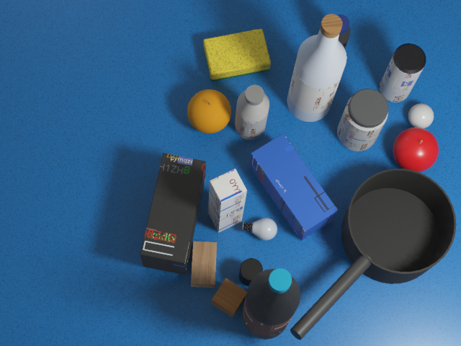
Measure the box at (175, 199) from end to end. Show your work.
Real size ~ 18.3 cm
Edge pixels: (161, 269), (185, 157)
Size in pixels = sqrt((185 - 161)**2 + (269 - 157)**2) = 115 px
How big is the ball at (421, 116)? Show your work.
Real size ~ 4.1 cm
Edge pixels: (408, 116), (433, 116)
Size in pixels = 433 - 408 = 25 px
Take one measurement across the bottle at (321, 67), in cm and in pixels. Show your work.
Real size ~ 7.3 cm
Edge pixels: (295, 61), (341, 73)
Size in pixels = sqrt((341 - 295)**2 + (73 - 61)**2) = 48 px
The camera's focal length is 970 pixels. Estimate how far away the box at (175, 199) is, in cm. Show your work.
Depth = focal length * real size / size in pixels = 970 * 18.3 / 115 = 154.4 cm
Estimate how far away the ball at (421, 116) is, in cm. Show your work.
Depth = focal length * real size / size in pixels = 970 * 4.1 / 25 = 159.1 cm
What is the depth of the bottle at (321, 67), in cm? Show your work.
Depth = focal length * real size / size in pixels = 970 * 7.3 / 48 = 147.5 cm
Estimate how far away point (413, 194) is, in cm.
161.8
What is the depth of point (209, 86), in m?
1.671
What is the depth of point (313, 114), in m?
1.622
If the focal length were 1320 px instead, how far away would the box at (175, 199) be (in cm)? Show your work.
Depth = focal length * real size / size in pixels = 1320 * 18.3 / 115 = 210.1 cm
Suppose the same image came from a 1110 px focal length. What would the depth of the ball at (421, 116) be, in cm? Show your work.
Depth = focal length * real size / size in pixels = 1110 * 4.1 / 25 = 182.0 cm
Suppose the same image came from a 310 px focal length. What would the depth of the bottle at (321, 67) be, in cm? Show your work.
Depth = focal length * real size / size in pixels = 310 * 7.3 / 48 = 47.1 cm
